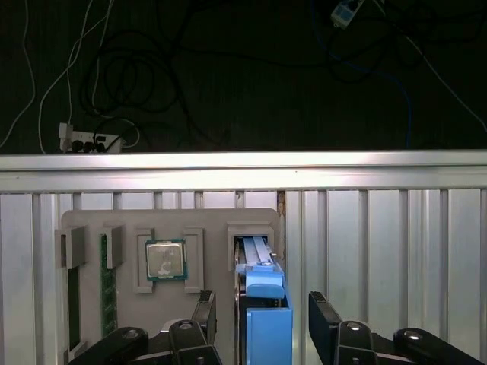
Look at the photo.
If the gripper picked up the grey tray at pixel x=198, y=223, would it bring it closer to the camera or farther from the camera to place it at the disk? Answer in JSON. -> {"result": "closer"}
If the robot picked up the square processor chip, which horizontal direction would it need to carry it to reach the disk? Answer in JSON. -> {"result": "right"}
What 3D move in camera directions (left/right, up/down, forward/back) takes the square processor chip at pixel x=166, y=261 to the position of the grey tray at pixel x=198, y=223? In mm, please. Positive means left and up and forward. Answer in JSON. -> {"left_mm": -27, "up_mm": 33, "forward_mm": 11}
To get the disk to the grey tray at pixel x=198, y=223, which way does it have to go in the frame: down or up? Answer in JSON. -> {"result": "up"}
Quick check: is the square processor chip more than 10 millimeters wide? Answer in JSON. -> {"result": true}
